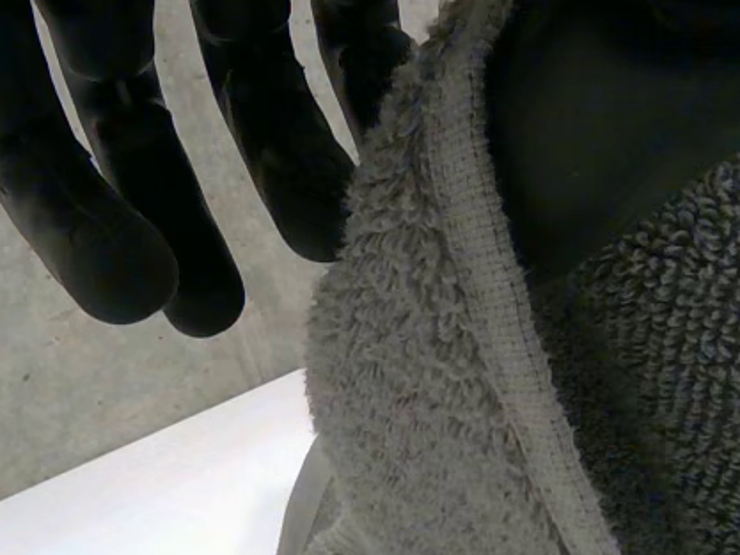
In camera coordinates, the point at 185,351 has a depth of 70.3cm.
In this image, the depth of the point at 153,410 is roughly 68.8cm.
Relative to the camera, the point at 171,449 sits at a depth of 61.8cm.
The point at 224,142 sits 71.6cm from the camera.
Along the camera's viewing axis, the point at 272,488 is 47.3cm out.
Relative to the camera, the point at 240,320 sits at a depth of 72.9cm.
Between the point at 153,410 and the point at 224,142, the distance is 28.3cm.
